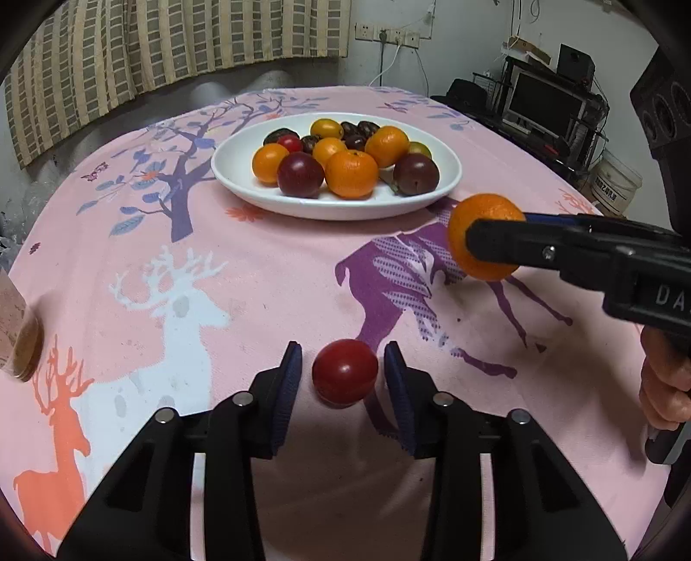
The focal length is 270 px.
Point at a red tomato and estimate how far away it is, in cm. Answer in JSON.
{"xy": [346, 367], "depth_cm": 10.9}
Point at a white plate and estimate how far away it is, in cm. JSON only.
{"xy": [231, 162], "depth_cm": 23.8}
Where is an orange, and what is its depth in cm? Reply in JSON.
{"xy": [351, 172], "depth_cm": 19.6}
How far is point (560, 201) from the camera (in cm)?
26.5
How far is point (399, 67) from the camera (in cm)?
91.2
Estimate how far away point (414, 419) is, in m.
0.072
